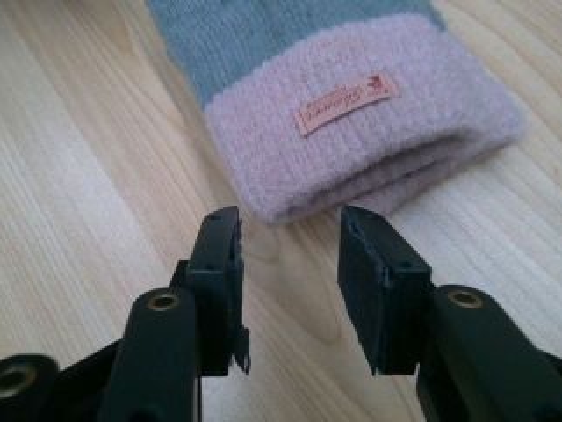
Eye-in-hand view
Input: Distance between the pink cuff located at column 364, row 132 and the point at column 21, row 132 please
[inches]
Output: Approximately 5.9 inches.
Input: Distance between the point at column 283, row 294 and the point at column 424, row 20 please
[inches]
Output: Approximately 4.1 inches.
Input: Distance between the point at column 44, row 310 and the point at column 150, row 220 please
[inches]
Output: Approximately 2.1 inches.
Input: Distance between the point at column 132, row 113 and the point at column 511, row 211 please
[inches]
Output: Approximately 6.2 inches.
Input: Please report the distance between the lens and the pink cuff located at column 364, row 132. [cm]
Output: Approximately 11.4 centimeters.
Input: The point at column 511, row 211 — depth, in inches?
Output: Approximately 5.7 inches.
